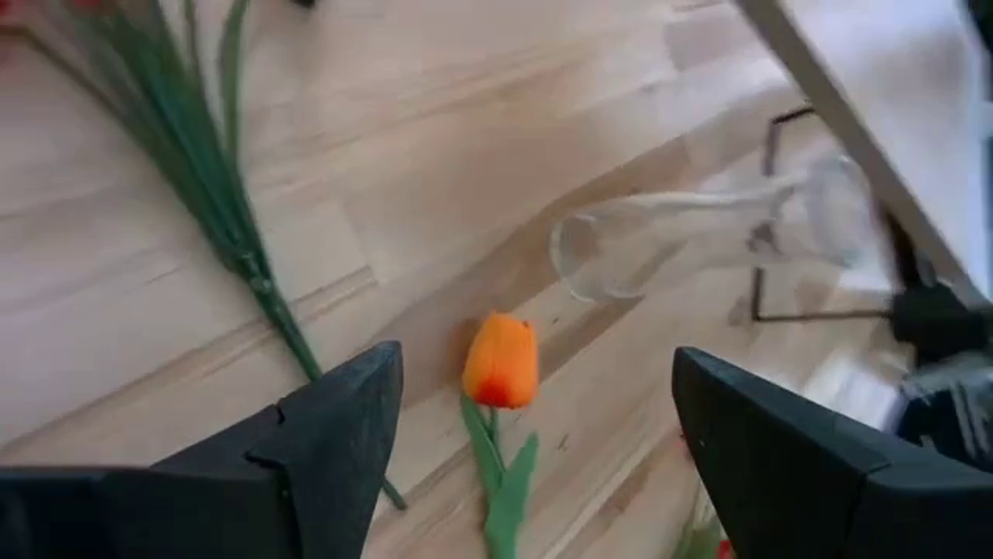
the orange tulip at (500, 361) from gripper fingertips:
0.125 m
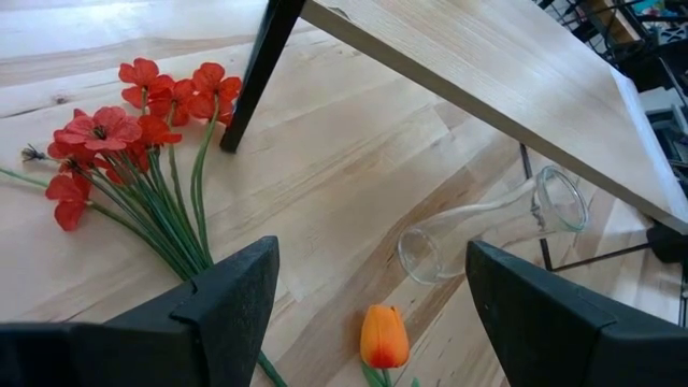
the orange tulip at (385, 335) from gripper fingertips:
0.163 m
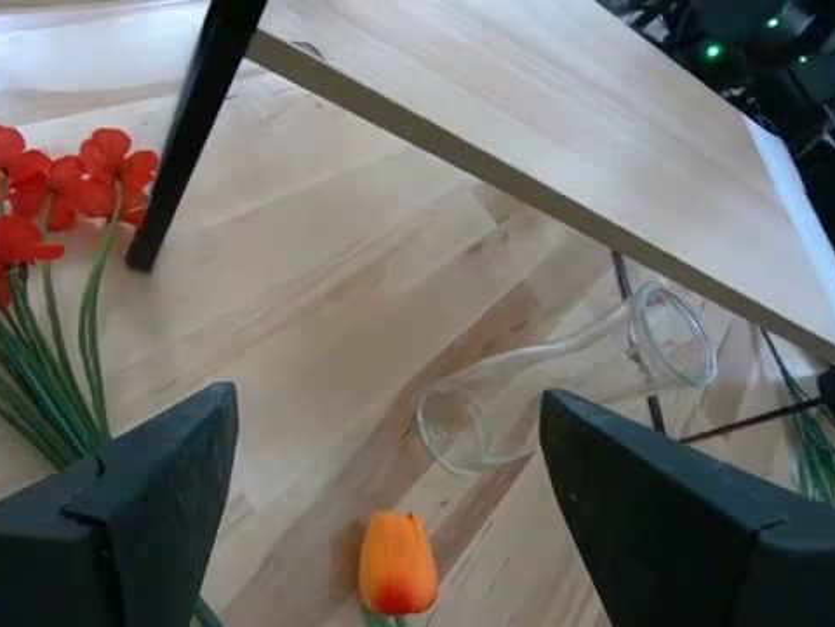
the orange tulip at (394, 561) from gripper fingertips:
0.166 m
